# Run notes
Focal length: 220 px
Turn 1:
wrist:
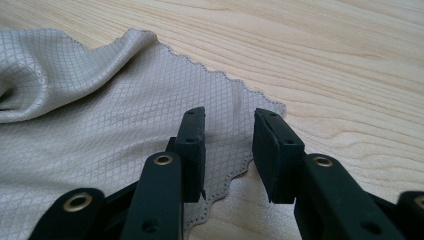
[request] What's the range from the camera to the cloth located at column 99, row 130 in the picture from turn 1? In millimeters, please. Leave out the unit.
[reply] 100
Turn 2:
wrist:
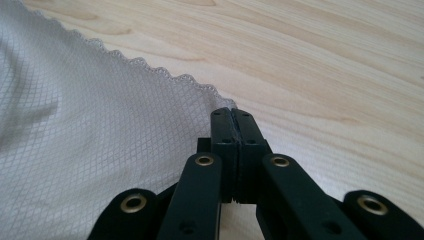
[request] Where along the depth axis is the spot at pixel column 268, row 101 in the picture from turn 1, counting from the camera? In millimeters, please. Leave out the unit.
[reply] 125
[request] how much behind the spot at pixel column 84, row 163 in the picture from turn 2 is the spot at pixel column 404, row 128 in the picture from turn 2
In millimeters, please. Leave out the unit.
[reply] 49
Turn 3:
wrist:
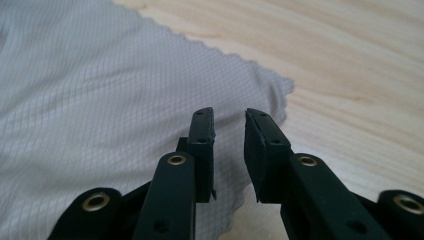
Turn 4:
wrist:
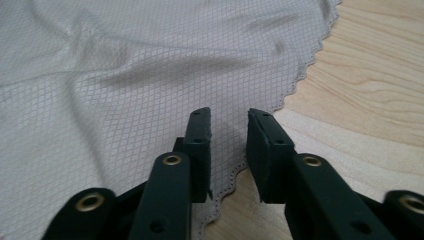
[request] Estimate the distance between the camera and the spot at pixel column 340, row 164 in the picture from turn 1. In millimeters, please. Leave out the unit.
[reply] 66
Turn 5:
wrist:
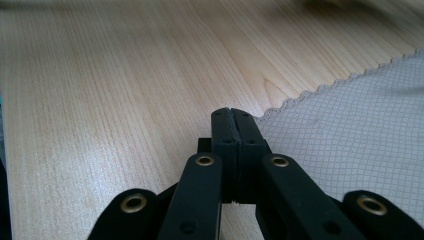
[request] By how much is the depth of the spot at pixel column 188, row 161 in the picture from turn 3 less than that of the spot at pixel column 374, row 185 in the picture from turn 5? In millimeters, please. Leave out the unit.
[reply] 41
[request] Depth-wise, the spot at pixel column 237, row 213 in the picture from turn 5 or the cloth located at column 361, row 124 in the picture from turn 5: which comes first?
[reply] spot at pixel column 237, row 213 in the picture from turn 5
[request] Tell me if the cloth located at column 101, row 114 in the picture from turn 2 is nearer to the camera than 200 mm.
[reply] Yes
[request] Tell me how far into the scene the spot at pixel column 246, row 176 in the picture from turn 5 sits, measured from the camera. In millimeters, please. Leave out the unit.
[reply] 77
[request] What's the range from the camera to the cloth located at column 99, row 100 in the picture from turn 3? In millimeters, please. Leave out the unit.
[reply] 135
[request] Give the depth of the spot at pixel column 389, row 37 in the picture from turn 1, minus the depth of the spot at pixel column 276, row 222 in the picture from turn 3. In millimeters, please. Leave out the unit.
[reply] 49
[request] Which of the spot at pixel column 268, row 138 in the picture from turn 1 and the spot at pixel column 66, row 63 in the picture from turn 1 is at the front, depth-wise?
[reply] spot at pixel column 268, row 138 in the picture from turn 1
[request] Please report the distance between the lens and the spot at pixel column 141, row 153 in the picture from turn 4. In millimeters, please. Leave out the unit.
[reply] 107
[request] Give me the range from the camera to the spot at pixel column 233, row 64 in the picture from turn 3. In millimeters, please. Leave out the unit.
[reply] 150
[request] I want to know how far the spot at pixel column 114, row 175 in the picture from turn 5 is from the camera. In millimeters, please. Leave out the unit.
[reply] 100
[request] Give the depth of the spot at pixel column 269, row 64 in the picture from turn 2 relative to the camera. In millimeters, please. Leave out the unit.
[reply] 163
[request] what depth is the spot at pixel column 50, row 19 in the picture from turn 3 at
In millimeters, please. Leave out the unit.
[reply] 162
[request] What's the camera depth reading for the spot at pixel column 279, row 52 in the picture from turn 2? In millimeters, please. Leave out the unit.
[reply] 169
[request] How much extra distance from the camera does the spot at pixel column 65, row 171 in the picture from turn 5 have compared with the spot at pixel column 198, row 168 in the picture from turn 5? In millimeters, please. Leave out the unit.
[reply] 33
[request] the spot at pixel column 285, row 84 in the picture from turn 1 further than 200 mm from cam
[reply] No
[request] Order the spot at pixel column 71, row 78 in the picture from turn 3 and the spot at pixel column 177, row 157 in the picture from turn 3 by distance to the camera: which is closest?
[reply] spot at pixel column 177, row 157 in the picture from turn 3
